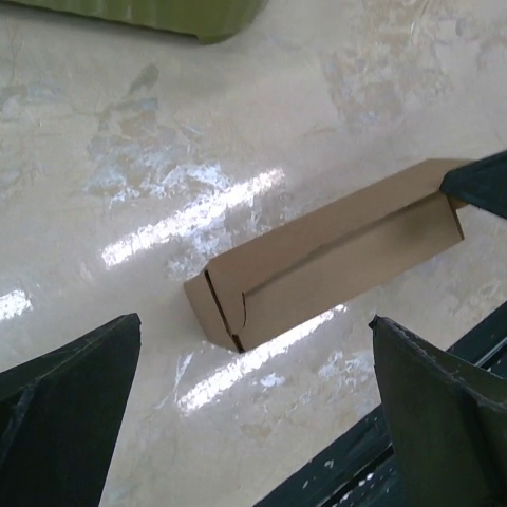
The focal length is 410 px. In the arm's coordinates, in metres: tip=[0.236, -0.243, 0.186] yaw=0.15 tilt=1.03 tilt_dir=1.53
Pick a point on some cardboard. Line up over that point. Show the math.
Cardboard: pixel (297, 252)
Where the gripper would land: (192, 324)
Gap right in the image ≈ 0.038 m
Gap up in the image ≈ 0.038 m
Image right, in the arm's axes = (cos(yaw), sin(yaw)) = (cos(0.15), sin(0.15)) = (0.989, 0.149)
Image up, in the arm's axes = (-sin(yaw), cos(yaw)) = (-0.149, 0.989)
Move = gap right * image right + gap up * image up = 0.038 * (0.989, 0.149) + 0.038 * (-0.149, 0.989) = (0.032, 0.043) m
Target = tip + move = (0.236, -0.243) + (0.032, 0.043) = (0.268, -0.200) m
Distance to move = sqrt(0.032^2 + 0.043^2) = 0.054 m
Lined up before the move (within 0.02 m)? 0.054 >= 0.02, so no
